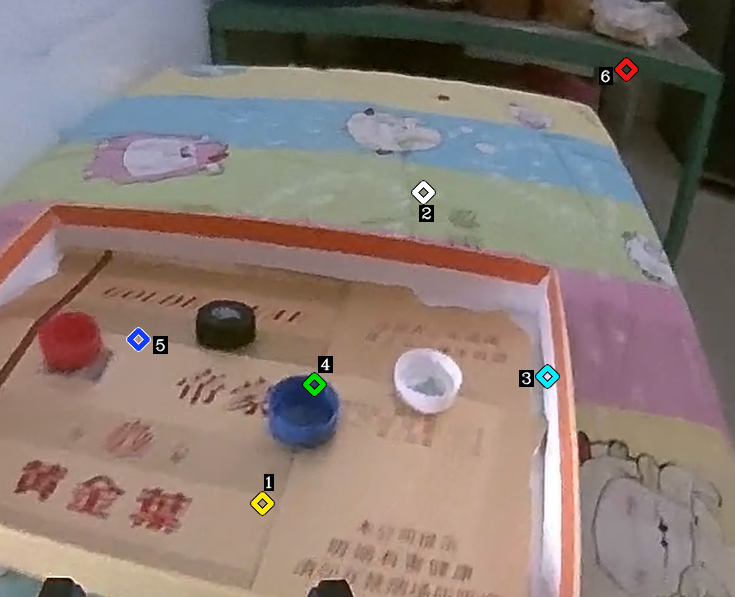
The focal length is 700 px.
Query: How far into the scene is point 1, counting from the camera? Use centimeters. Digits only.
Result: 26.4
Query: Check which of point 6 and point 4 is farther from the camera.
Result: point 6
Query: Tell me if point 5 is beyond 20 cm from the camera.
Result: Yes.
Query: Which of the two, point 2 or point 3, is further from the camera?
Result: point 2
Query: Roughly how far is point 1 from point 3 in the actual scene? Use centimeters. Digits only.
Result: 15.4
